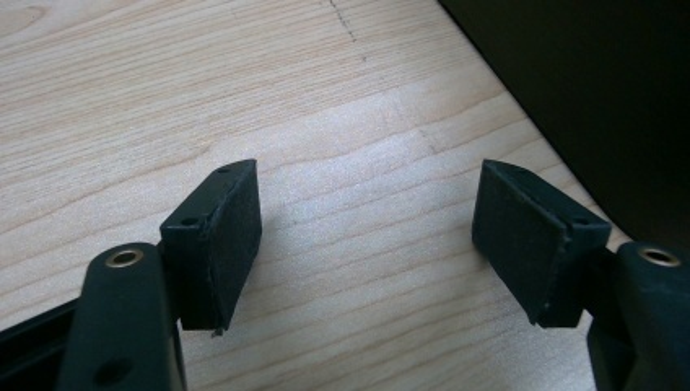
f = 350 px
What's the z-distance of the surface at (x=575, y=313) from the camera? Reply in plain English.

That's 3 inches.

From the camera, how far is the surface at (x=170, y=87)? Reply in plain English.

Depth: 5 inches.

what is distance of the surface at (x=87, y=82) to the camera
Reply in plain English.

The surface at (x=87, y=82) sits about 5 inches away.

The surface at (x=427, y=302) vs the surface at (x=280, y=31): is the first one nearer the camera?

Yes

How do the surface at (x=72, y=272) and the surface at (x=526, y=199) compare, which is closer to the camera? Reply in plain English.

The surface at (x=526, y=199) is in front.

